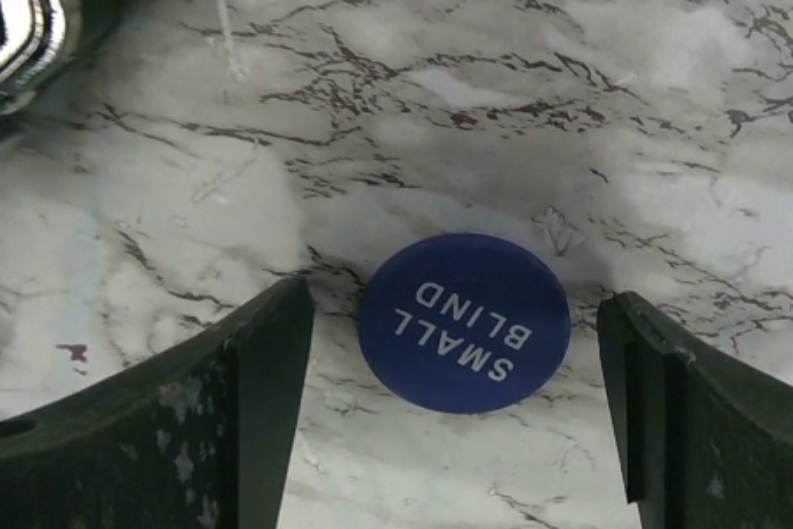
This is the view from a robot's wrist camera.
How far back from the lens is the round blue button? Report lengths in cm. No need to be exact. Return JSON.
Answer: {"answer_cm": 15}
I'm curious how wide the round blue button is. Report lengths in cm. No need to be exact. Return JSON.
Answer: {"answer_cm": 5}
